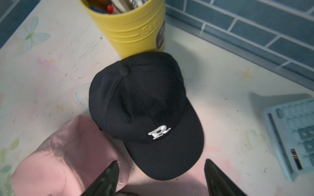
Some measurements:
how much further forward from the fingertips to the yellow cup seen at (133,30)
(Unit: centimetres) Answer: 11.3 cm
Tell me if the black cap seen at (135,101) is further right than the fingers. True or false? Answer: False
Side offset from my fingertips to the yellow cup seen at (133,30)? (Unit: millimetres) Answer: 37 mm left
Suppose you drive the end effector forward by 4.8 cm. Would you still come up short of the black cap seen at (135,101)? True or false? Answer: True
